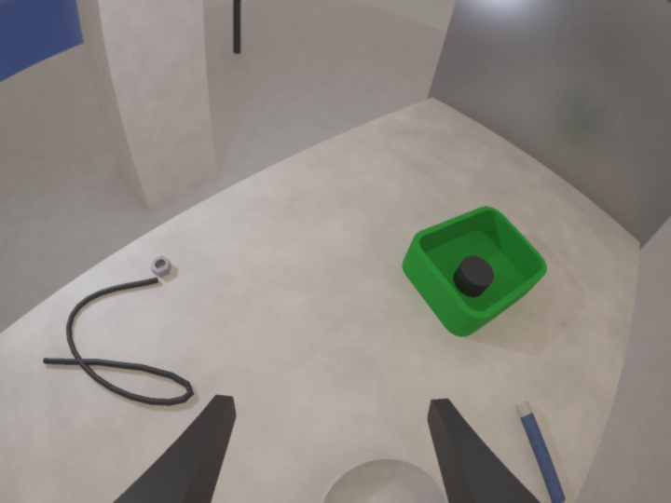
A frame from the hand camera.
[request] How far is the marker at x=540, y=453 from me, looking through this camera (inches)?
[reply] 9.4in
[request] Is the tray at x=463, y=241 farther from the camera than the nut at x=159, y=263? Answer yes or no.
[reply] Yes
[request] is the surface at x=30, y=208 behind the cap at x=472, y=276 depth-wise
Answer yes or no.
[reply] Yes
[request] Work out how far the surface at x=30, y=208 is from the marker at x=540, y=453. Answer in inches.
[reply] 73.8in
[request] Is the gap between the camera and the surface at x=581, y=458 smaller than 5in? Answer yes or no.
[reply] No
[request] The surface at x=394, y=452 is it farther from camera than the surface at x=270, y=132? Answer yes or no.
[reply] No
